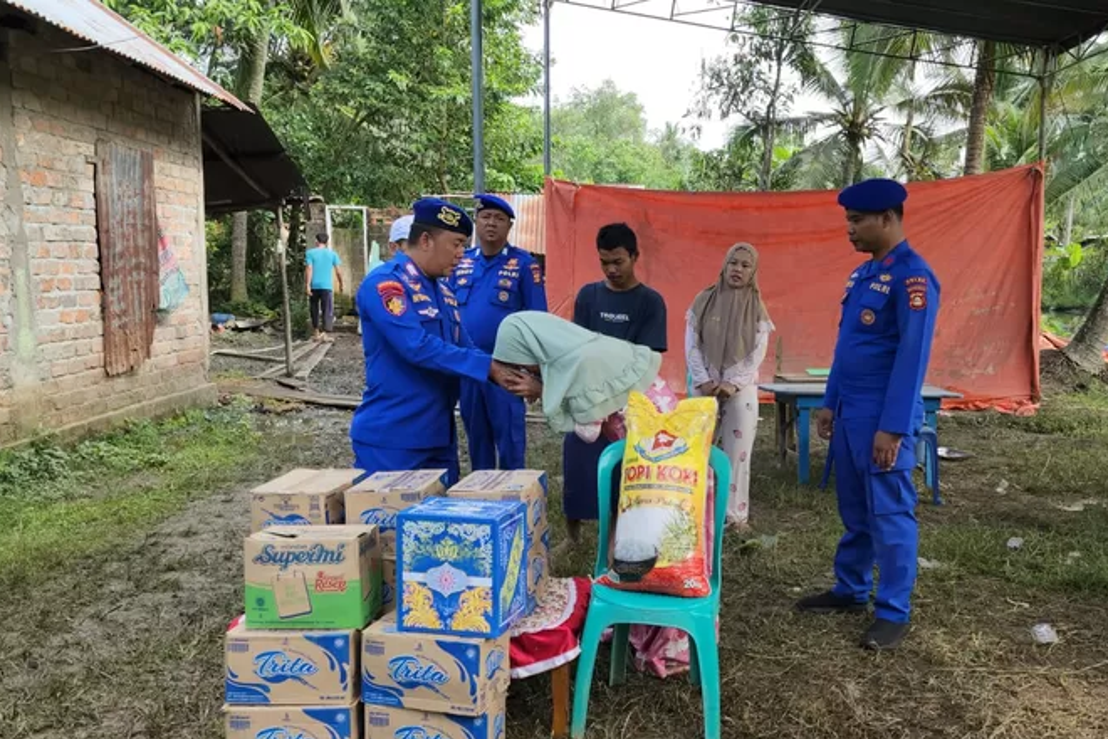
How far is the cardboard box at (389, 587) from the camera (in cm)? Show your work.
Endpoints: (388, 555), (388, 611)
Physical size ≈ 17.5 cm
Apparent size = 611 - 555 = 56 px
Focal length ≈ 830 px
Depth = focal length · physical size / apparent size = 830 · 17.5 / 56 = 259.4 cm
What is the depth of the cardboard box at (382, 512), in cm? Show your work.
Endpoints: (343, 493), (444, 493)
Physical size ≈ 31.5 cm
Apparent size = 444 - 343 = 101 px
Depth = focal length · physical size / apparent size = 830 · 31.5 / 101 = 258.9 cm
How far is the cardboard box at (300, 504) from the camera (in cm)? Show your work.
Endpoints: (252, 489), (360, 479)
Physical size ≈ 33.5 cm
Apparent size = √((360 - 252)² + (489 - 479)²) = 108 px
Depth = focal length · physical size / apparent size = 830 · 33.5 / 108 = 257.5 cm
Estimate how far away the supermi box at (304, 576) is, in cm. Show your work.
Endpoints: (243, 575), (381, 575)
Physical size ≈ 39.1 cm
Apparent size = 381 - 243 = 138 px
Depth = focal length · physical size / apparent size = 830 · 39.1 / 138 = 235.2 cm
